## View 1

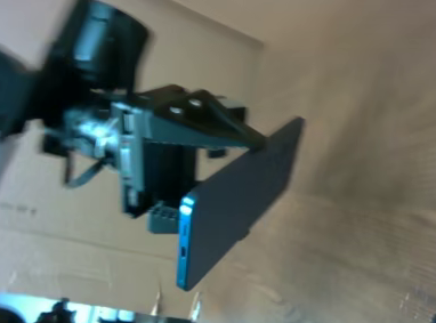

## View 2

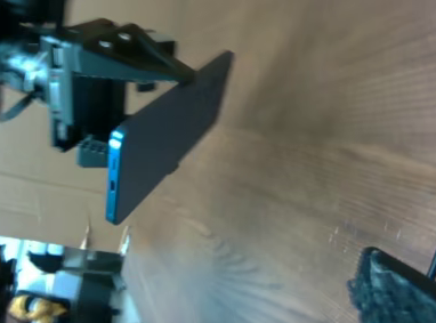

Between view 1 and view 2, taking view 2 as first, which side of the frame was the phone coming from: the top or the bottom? the top
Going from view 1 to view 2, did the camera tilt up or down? down
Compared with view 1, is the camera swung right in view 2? yes
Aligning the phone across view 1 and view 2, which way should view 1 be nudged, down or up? up
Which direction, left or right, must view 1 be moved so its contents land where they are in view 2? left
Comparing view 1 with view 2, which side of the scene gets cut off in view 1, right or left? right
